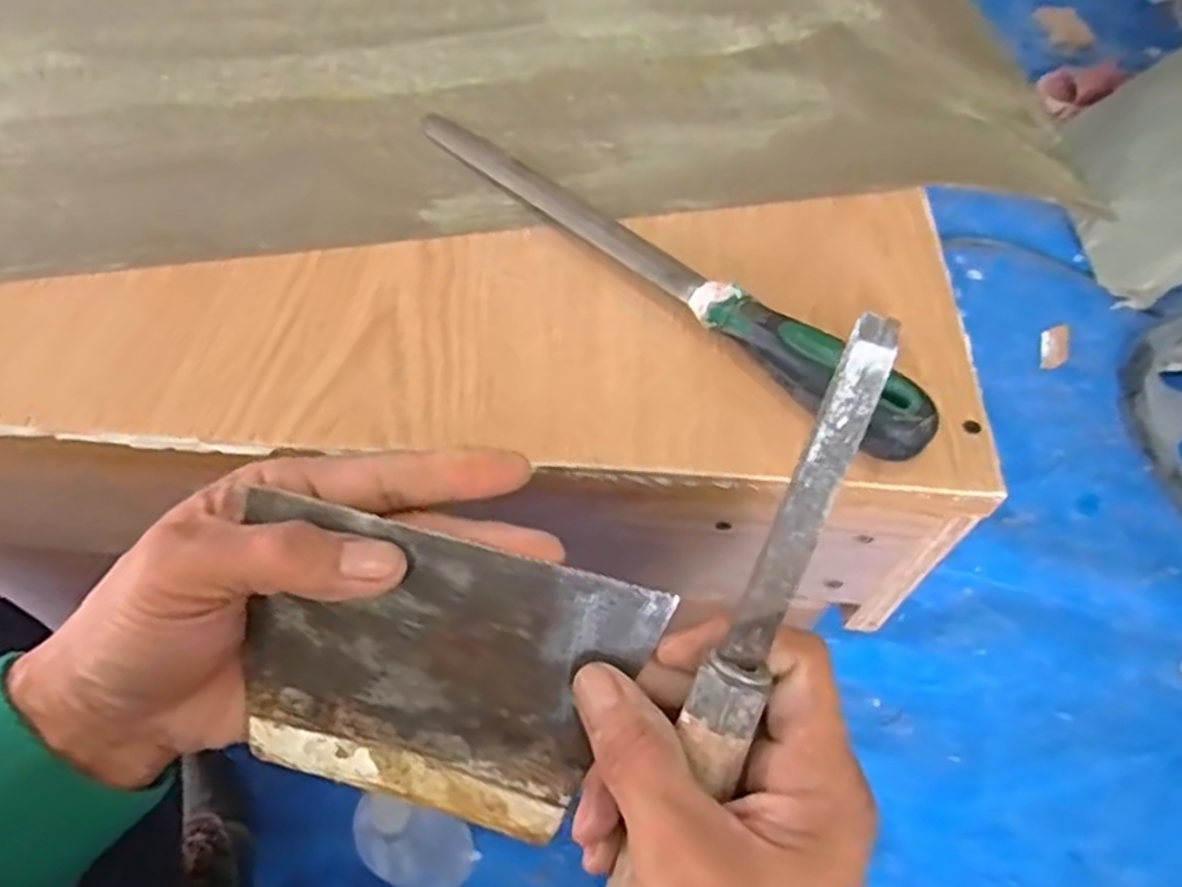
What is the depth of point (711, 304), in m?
0.37
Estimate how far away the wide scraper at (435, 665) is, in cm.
28.6
